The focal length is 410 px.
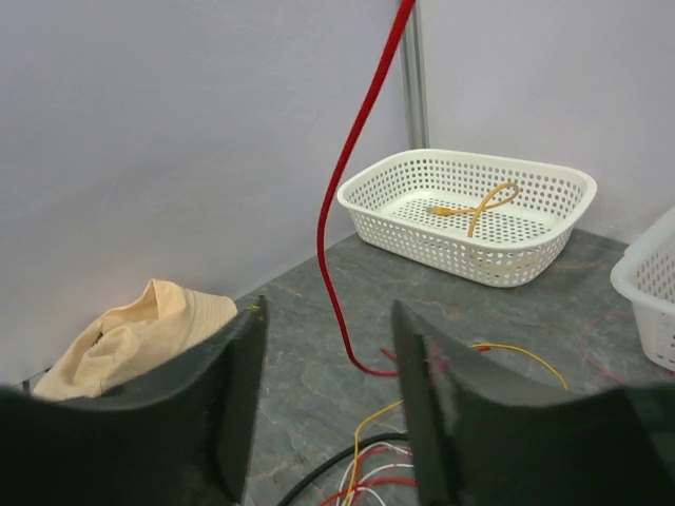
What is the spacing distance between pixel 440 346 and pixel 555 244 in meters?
0.478

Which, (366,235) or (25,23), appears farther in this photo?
(366,235)

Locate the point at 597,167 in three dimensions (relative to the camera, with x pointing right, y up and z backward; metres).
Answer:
(0.376, 0.125, -0.587)

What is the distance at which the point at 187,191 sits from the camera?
2.013 ft

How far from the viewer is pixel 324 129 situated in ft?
2.341

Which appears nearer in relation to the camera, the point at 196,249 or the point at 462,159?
the point at 196,249

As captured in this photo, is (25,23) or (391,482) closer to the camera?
(391,482)

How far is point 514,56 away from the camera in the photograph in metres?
0.611

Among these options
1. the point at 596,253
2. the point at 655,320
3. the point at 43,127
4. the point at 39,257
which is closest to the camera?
the point at 655,320

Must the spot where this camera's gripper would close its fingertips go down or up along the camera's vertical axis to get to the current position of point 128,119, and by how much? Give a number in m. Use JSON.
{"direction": "up", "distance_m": 0.197}

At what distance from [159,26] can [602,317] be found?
25.45 inches

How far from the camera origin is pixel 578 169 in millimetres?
610

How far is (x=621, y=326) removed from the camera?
0.457 m

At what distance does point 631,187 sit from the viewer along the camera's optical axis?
1.845 feet

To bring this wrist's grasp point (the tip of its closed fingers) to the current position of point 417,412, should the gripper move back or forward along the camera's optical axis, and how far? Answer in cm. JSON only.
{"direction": "back", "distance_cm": 4.5}

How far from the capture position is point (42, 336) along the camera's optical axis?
56.8 centimetres

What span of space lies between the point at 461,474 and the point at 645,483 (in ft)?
0.134

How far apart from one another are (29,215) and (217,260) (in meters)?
0.263

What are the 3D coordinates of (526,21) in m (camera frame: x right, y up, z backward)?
(0.269, 0.327, -0.573)

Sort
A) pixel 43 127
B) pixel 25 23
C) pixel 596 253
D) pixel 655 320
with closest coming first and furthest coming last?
pixel 655 320
pixel 25 23
pixel 43 127
pixel 596 253

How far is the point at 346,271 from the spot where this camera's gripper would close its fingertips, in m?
0.497

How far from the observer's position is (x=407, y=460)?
14.94 inches

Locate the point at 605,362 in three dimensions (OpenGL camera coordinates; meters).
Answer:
(0.281, -0.113, -0.424)

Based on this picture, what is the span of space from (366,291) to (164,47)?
0.423m

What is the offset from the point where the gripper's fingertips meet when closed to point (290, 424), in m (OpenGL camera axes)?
(-0.046, -0.160, -0.287)

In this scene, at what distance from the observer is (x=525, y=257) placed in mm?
492

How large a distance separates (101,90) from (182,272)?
0.920 feet
